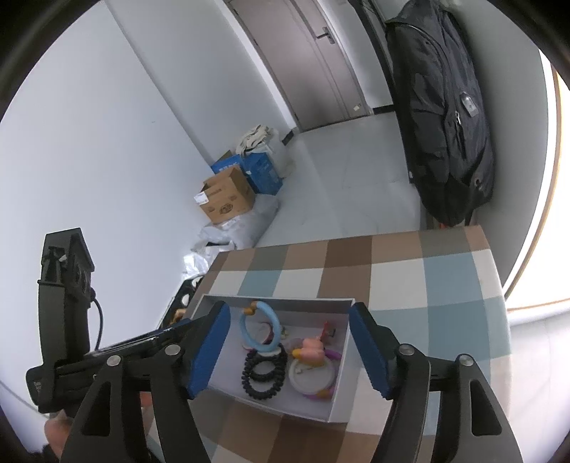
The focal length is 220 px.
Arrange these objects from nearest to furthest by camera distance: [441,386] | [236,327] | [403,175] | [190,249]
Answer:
[441,386] < [236,327] < [403,175] < [190,249]

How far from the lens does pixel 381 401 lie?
0.466 ft

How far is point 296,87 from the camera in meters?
1.91

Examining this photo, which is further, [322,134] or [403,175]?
[322,134]

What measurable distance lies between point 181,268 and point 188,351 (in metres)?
1.15

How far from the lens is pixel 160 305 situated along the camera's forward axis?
3.098 ft

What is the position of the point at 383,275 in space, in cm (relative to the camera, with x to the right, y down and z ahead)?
(10.4, 3.2, 23.3)

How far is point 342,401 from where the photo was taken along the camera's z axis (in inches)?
4.86

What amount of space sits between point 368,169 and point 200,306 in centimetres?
123.7

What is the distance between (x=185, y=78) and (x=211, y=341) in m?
1.68

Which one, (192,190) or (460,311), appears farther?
(192,190)

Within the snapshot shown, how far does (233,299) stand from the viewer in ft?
0.75

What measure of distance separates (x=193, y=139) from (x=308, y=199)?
2.710ft

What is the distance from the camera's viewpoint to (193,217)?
3.812 feet

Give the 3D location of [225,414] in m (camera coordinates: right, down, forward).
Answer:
(-0.074, 0.187, 0.185)

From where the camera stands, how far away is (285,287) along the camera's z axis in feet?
0.94

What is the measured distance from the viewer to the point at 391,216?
86.8cm

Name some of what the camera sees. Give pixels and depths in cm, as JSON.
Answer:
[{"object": "black backpack", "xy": [445, 118], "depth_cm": 22.6}, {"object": "shallow grey box", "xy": [342, 406], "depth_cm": 12.5}, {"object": "round pink-and-purple compact", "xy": [312, 381], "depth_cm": 17.2}]
